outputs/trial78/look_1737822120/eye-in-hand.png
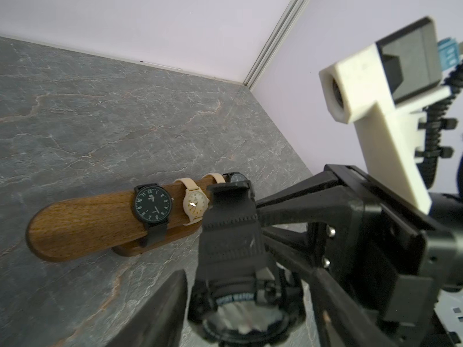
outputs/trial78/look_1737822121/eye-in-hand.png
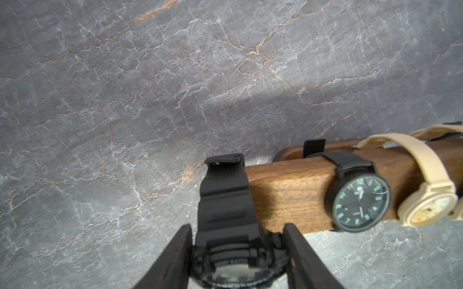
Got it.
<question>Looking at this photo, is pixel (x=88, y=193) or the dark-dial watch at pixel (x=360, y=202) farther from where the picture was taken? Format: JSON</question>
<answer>{"estimate": "pixel (x=88, y=193)"}</answer>
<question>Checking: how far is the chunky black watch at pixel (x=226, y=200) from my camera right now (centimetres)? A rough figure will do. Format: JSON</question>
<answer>{"estimate_cm": 9}</answer>
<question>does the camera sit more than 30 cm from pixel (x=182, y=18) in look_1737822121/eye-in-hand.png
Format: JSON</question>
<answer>{"estimate": false}</answer>
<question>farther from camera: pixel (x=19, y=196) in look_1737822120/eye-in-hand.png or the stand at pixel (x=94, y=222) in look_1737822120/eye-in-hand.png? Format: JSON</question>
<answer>{"estimate": "pixel (x=19, y=196) in look_1737822120/eye-in-hand.png"}</answer>
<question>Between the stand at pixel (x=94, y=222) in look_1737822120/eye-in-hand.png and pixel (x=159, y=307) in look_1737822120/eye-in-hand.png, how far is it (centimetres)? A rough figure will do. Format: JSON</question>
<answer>{"estimate_cm": 15}</answer>
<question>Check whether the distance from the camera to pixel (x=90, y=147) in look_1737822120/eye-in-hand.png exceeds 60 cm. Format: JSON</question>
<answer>{"estimate": false}</answer>
